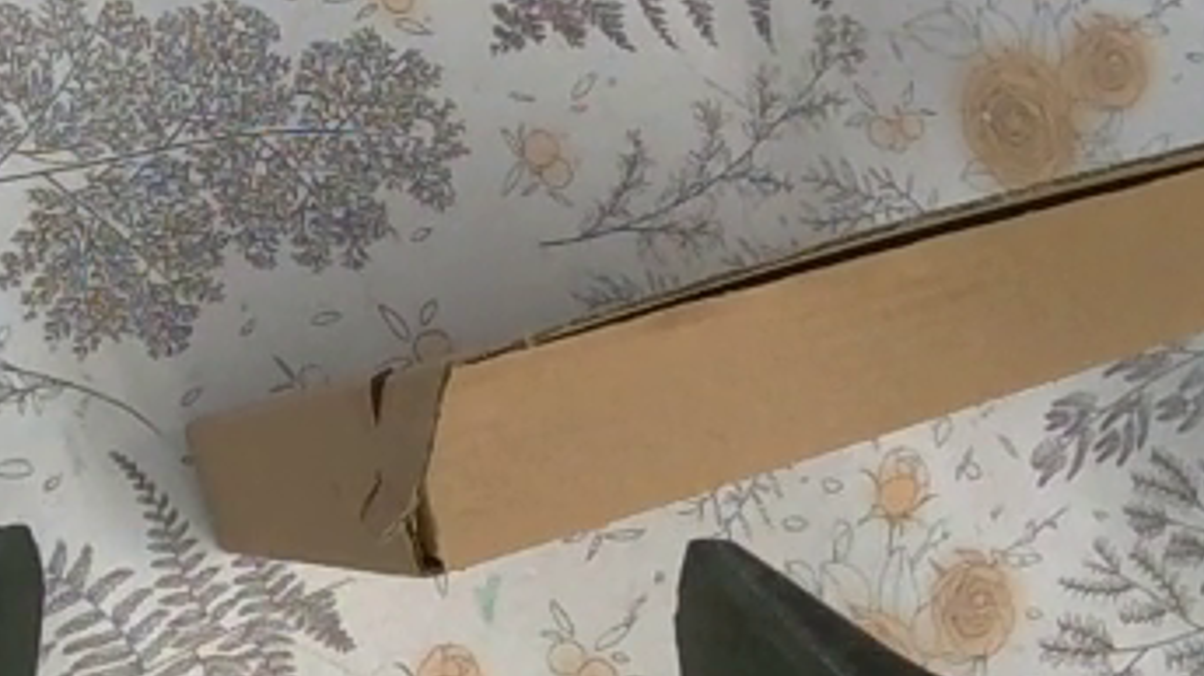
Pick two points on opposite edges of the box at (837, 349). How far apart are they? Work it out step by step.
Actual span ≈ 3.3 cm
Edge pixels: (811, 251), (863, 440)
Span in pixels = √((863 − 811)² + (440 − 251)²) = 196 px
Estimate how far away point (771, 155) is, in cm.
41.0
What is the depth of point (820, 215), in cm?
41.2
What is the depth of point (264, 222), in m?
0.362
